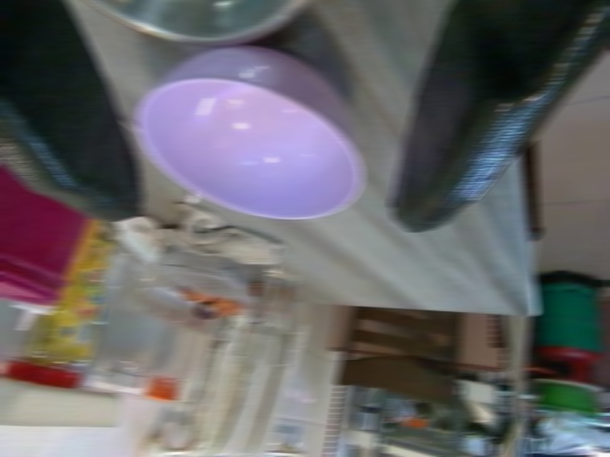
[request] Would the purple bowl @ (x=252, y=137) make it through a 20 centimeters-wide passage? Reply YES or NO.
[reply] YES
